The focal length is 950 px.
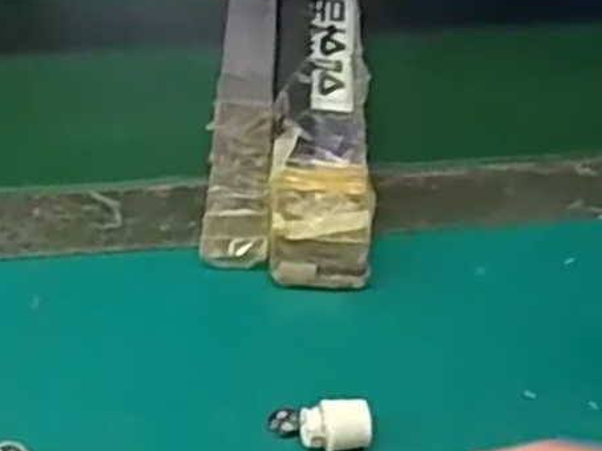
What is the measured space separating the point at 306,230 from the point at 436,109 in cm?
20.2

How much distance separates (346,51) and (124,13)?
17.6cm

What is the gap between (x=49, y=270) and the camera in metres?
0.480

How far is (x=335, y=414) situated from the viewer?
0.401 m

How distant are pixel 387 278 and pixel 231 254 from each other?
7.9 centimetres

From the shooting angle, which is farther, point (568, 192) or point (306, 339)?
point (568, 192)

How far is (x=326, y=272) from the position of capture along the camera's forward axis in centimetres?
47.3

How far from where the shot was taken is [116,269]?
0.482 metres

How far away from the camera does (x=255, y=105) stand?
57.1 cm

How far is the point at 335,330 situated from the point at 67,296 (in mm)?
134

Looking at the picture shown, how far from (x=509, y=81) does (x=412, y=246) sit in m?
0.215

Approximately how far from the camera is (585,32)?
2.274ft

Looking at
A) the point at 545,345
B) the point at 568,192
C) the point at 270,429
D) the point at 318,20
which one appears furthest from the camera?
the point at 318,20

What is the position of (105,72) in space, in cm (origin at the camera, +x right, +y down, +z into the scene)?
(-13.5, -10.6, 65.1)

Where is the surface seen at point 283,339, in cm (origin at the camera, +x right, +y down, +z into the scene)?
(-0.8, 5.4, 45.3)

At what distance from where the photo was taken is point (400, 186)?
53.2cm

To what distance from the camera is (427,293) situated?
482 millimetres

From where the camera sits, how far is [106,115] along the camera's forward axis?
642 millimetres

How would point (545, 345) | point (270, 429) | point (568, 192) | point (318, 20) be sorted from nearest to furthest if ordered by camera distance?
point (270, 429), point (545, 345), point (568, 192), point (318, 20)

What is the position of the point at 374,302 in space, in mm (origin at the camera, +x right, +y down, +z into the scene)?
(35, 38, 475)

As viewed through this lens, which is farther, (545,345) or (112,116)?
(112,116)

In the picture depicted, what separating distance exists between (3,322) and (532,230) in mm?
276
